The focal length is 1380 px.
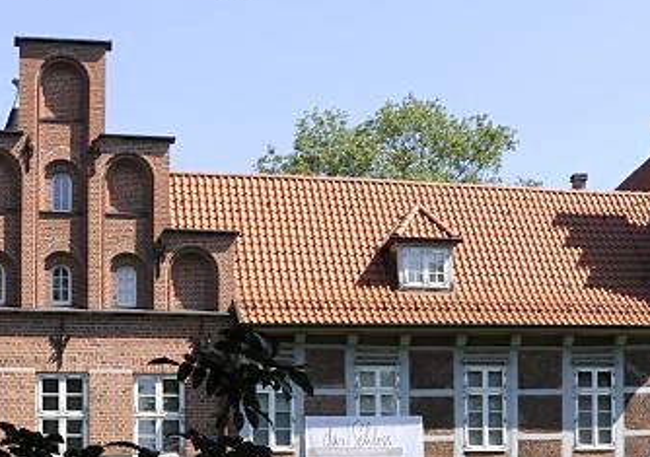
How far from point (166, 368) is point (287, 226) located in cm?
392

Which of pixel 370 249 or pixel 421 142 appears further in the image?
pixel 421 142

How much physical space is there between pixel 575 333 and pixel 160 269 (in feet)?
24.6

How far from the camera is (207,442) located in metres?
4.99

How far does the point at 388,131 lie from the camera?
141ft

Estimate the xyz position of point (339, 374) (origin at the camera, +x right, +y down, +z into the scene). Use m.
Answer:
(0.25, 2.54, 23.89)

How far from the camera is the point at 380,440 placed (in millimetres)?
23535

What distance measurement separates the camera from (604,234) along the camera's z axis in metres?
26.5

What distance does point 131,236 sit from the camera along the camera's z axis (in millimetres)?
23751

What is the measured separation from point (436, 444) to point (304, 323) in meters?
3.23

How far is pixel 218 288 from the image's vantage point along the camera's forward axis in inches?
923

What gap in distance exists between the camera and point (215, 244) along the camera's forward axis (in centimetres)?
2368

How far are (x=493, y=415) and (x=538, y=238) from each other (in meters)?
3.81

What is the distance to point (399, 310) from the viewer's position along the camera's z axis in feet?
79.0

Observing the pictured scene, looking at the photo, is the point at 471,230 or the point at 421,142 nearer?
the point at 471,230

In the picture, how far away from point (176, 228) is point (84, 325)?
228 centimetres

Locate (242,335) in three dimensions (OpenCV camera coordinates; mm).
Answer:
(-298, 386, 4961)

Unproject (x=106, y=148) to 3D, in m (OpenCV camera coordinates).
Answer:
(-3.73, -1.34, 23.80)

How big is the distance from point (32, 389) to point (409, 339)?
6527 millimetres

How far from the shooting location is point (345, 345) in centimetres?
2393
